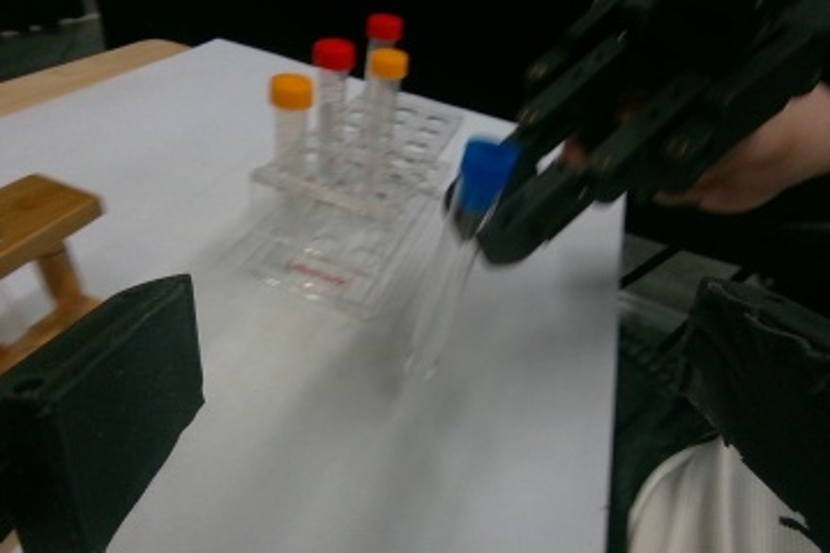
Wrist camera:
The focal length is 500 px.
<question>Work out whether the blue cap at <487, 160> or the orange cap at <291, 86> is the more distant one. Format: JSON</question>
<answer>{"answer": "orange cap"}</answer>
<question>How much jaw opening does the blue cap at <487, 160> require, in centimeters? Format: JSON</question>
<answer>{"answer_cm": 1.4}</answer>
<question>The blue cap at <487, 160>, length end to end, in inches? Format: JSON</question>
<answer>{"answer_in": 0.9}</answer>
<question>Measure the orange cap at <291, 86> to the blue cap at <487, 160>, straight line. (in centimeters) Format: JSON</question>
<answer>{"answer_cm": 12.5}</answer>
